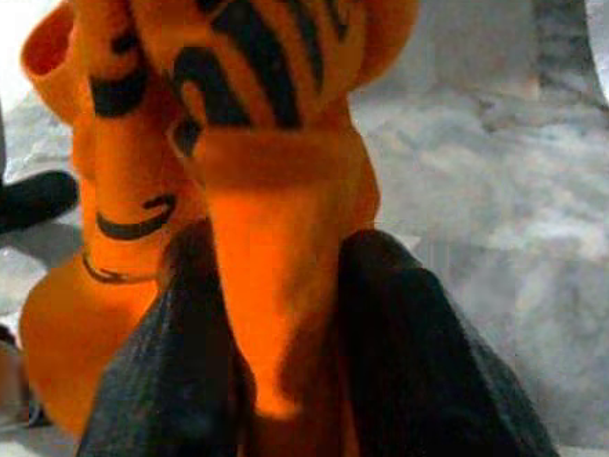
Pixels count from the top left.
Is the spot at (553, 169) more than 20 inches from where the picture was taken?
yes
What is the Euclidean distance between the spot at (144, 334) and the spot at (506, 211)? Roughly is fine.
38 inches
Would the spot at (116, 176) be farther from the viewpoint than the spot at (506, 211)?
no
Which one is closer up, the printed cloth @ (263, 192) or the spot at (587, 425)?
the printed cloth @ (263, 192)
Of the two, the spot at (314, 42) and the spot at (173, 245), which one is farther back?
the spot at (173, 245)
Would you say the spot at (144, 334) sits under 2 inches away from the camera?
no
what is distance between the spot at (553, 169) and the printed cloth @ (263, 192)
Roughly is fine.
41 inches
